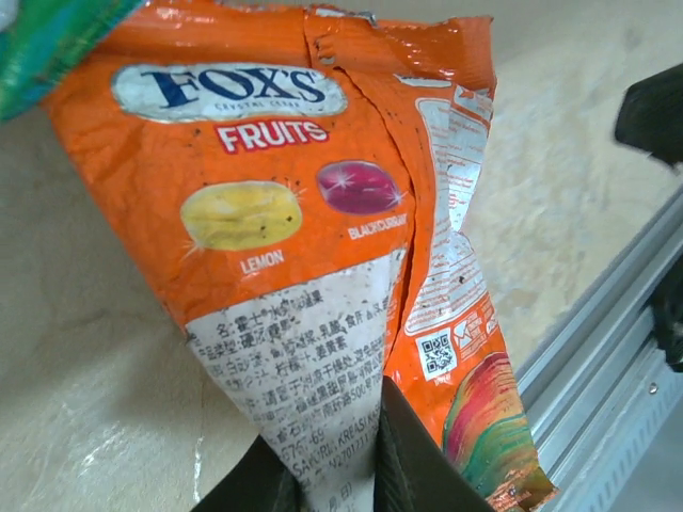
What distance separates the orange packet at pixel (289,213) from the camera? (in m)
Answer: around 0.066 metres
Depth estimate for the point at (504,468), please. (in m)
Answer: around 0.127 metres
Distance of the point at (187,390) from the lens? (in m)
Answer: around 0.131 metres
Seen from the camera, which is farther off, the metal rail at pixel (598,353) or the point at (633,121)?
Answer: the metal rail at pixel (598,353)
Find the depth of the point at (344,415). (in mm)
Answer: around 67 millimetres
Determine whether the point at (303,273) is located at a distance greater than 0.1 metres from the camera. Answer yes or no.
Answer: no
